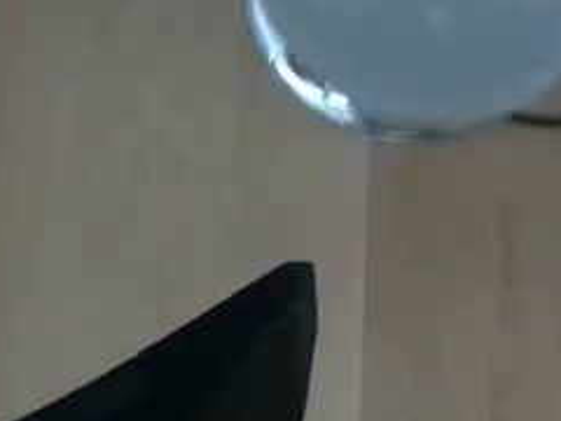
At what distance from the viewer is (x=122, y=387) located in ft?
0.240

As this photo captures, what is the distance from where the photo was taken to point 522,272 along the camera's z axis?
0.803ft

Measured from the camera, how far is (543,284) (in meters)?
0.244

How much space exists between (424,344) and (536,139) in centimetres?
7.8

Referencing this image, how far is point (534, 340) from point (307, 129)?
103mm

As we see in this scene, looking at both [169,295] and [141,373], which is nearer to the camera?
[141,373]

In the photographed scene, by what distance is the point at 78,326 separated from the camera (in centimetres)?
26.6

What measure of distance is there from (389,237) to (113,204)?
0.300 feet

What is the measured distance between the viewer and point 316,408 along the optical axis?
256mm

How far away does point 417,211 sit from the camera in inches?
9.80

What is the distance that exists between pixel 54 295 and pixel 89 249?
0.019 m

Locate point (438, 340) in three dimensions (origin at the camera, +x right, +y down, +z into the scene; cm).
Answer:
(5.3, 4.3, 25.0)

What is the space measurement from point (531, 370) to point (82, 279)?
0.151 metres

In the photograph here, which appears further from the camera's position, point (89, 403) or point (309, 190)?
point (309, 190)

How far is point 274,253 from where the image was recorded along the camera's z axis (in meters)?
0.256

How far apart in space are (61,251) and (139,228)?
0.026 metres

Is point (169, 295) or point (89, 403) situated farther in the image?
point (169, 295)

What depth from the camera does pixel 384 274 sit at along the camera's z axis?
0.251 m

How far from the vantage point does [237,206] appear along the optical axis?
25.7cm

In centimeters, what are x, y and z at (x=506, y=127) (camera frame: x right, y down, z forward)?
(7.5, -2.7, 24.3)

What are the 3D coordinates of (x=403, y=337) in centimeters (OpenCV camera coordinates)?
(4.1, 4.2, 25.1)
